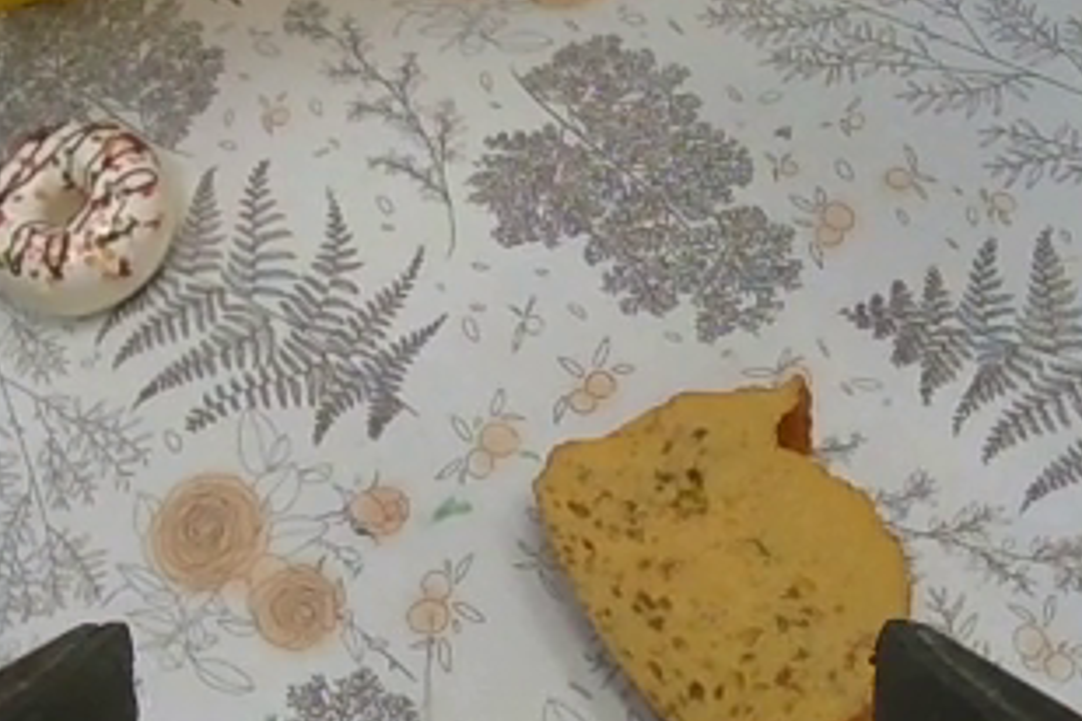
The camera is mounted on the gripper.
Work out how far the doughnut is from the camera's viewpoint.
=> 471 millimeters
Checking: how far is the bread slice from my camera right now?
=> 383 millimeters
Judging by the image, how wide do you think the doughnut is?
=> 68 millimeters
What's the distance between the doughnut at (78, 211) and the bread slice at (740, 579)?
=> 259 millimeters
